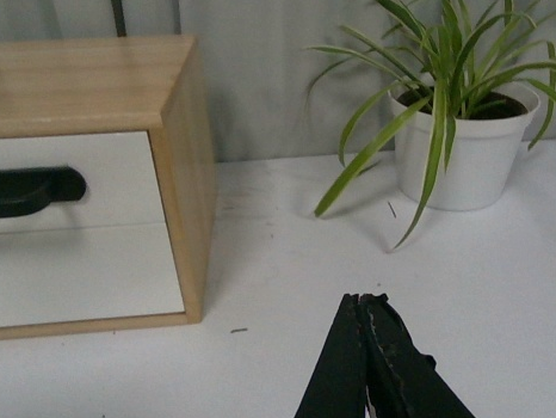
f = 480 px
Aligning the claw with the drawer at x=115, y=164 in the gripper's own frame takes 14.7 centimetres left and 8.6 centimetres down.
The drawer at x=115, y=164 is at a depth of 35.4 centimetres.
